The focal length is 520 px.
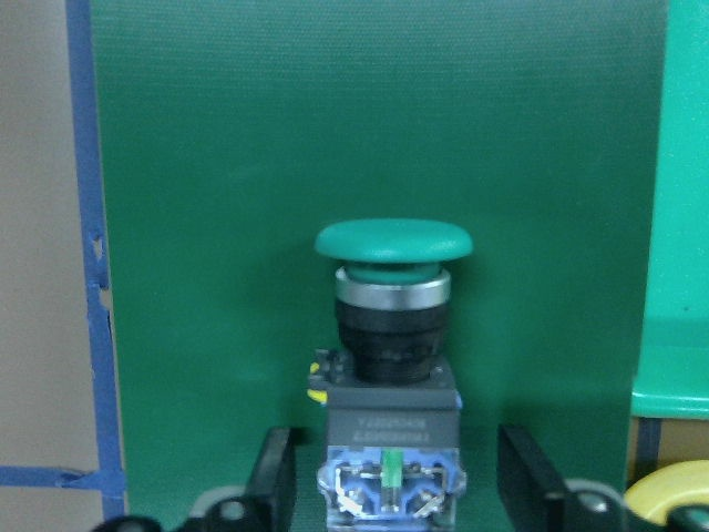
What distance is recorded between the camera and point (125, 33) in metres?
0.14

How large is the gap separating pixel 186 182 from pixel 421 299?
72 millimetres

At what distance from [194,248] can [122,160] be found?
0.101ft

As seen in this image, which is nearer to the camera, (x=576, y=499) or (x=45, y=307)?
(x=576, y=499)

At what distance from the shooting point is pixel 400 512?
0.12 metres

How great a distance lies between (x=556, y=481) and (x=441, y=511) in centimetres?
2.8

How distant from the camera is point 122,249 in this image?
144mm

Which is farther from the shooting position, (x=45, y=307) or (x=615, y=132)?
(x=45, y=307)

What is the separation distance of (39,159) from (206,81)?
4.57 inches

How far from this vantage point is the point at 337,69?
5.38 inches

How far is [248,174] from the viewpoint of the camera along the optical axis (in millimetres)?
141

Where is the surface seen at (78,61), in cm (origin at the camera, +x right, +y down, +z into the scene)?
(-11.1, -8.1, 20.4)

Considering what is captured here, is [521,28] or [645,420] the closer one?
[521,28]

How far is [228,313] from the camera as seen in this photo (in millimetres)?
147

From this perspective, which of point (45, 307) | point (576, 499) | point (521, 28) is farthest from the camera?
point (45, 307)

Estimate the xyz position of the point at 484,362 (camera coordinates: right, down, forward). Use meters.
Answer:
(0.037, 0.028, 0.148)

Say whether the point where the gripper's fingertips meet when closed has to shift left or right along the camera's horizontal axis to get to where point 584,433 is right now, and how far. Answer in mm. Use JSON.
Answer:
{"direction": "right", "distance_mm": 54}

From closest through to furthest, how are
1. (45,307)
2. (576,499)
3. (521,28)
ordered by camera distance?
(576,499)
(521,28)
(45,307)

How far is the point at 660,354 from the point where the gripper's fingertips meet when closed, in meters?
0.13

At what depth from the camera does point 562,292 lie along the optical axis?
0.14 m

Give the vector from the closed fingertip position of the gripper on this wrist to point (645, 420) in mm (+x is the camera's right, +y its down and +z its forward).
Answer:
(112, 9, 61)

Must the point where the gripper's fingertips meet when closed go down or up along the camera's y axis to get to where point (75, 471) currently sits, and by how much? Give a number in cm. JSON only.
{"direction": "down", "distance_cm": 3.5}

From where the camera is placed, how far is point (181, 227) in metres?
0.14

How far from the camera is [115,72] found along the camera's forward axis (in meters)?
0.14

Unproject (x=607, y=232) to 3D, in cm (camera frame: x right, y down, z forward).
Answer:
(6.8, -0.9, 14.1)

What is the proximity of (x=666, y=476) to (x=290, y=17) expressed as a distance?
0.20 m

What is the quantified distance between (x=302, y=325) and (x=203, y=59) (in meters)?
0.08
